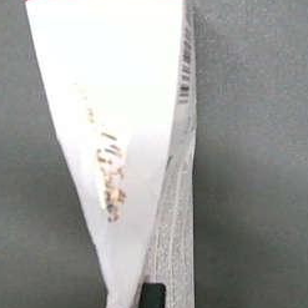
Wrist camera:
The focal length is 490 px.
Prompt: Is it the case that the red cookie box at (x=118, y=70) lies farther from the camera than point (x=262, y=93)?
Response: No

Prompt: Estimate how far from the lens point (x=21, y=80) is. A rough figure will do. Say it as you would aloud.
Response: Nine inches

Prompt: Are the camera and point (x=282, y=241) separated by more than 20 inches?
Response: No

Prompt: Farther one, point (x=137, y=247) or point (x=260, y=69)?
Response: Point (x=260, y=69)

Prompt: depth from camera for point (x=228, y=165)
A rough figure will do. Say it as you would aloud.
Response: Nine inches

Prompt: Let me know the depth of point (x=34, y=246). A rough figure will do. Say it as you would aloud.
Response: Nine inches

